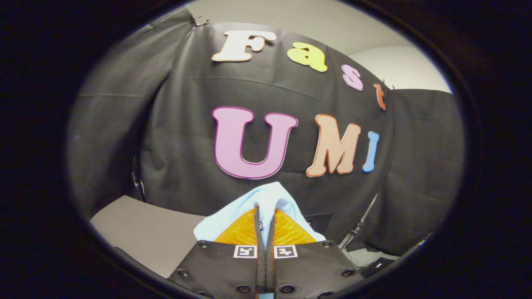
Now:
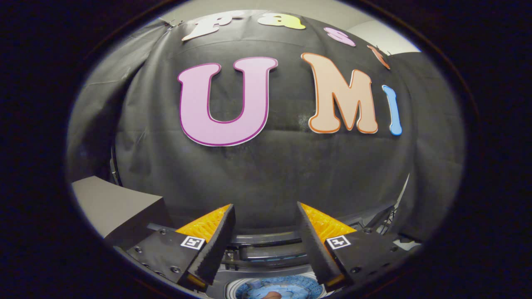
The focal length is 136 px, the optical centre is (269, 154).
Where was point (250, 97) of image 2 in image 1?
[274, 150]
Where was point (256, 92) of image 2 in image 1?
[278, 147]
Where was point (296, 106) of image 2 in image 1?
[301, 157]
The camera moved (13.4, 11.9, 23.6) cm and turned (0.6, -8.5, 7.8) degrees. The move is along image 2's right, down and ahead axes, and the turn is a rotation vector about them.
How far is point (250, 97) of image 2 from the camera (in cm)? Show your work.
In image 1: (274, 150)
Lens distortion: too large to triangulate
Estimated depth ≈ 27.2 cm
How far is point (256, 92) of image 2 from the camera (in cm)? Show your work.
In image 1: (278, 147)
Lens distortion: too large to triangulate
Estimated depth ≈ 27.0 cm
